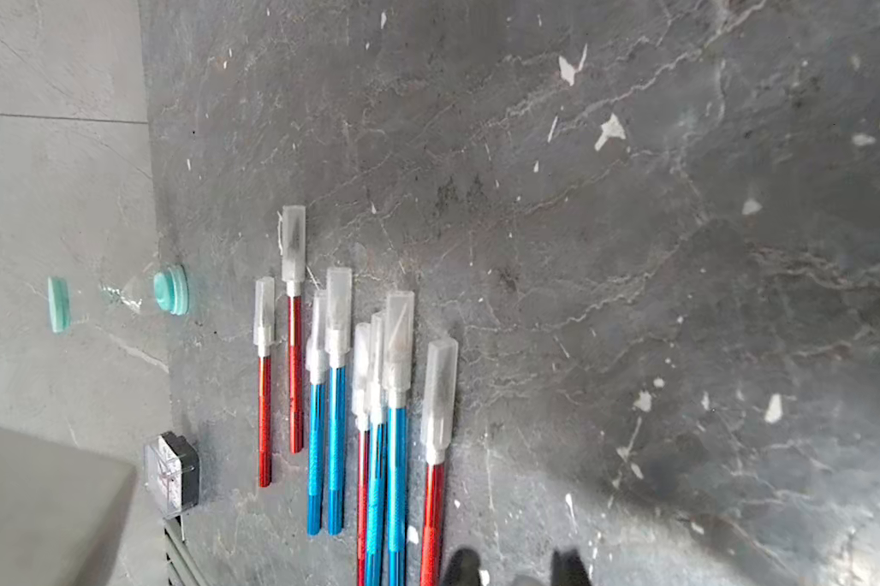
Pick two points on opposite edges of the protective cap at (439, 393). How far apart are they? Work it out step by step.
Physical span ~ 5.0 cm
Endpoints: (433, 465), (444, 338)
Span in the image = sqrt((444 - 433)**2 + (465 - 338)**2) = 127 px
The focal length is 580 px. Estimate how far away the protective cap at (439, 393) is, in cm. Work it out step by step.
Depth = focal length * physical span / span in the image = 580 * 5.0 / 127 = 22.8 cm
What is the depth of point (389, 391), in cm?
25.5
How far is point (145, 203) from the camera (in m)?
0.657
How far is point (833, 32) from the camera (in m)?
0.122
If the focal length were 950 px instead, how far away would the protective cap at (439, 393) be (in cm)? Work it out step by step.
Depth = focal length * physical span / span in the image = 950 * 5.0 / 127 = 37.4 cm
